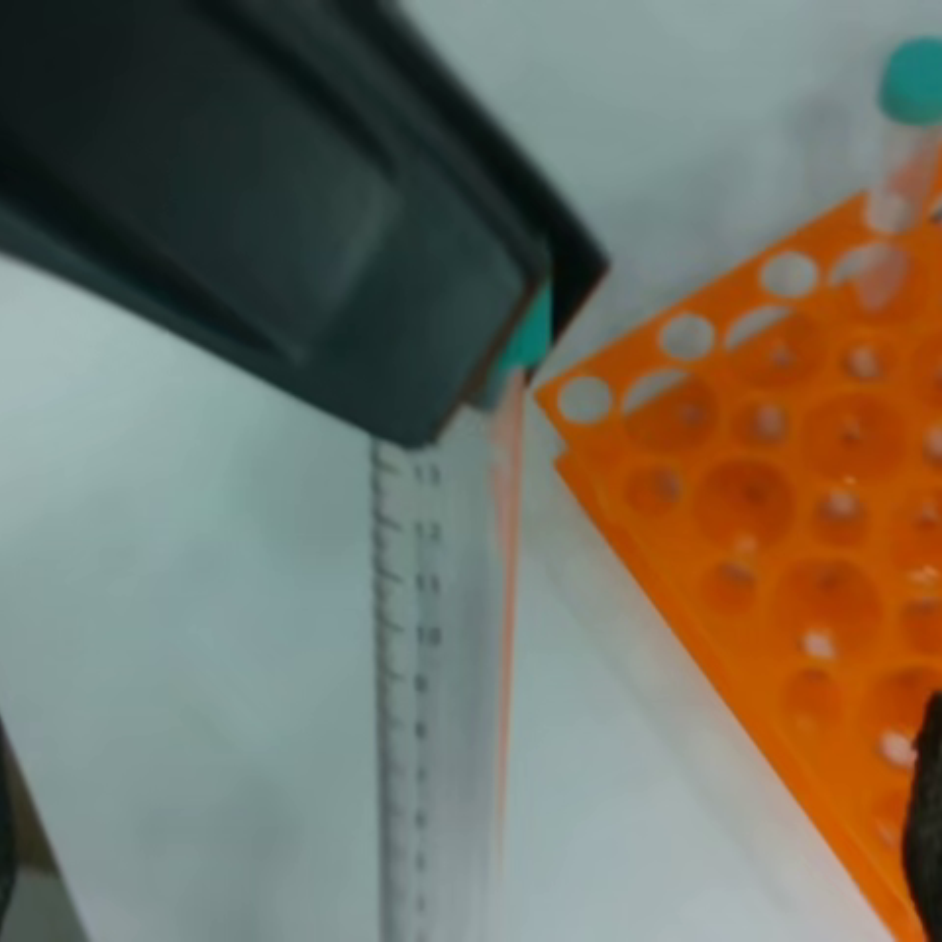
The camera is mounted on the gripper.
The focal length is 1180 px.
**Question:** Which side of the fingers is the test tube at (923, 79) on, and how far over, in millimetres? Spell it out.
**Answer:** One hundred twenty-nine millimetres right.

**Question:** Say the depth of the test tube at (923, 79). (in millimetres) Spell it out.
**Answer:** Three hundred twelve millimetres.

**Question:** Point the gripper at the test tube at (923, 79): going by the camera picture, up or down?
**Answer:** Up.

